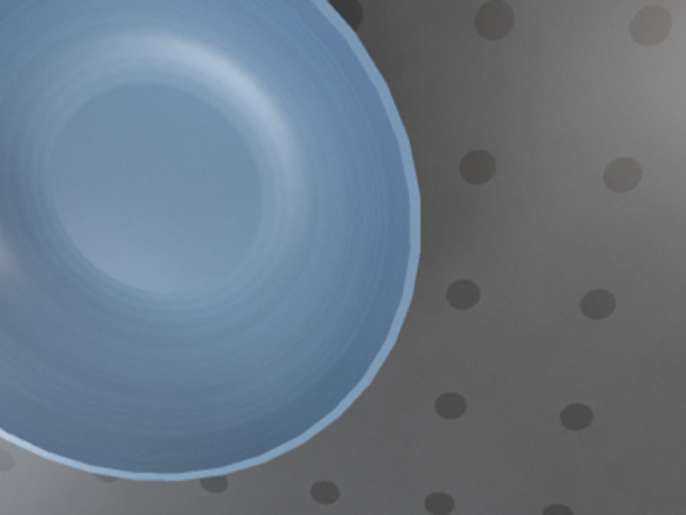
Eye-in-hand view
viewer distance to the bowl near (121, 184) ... 0.252m
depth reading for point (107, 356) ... 0.268m
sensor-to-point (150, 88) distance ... 0.238m
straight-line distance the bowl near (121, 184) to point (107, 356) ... 0.068m
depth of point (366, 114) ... 0.208m
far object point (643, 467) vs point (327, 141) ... Point (643, 467)
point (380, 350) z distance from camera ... 0.223m
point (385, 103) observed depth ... 0.194m
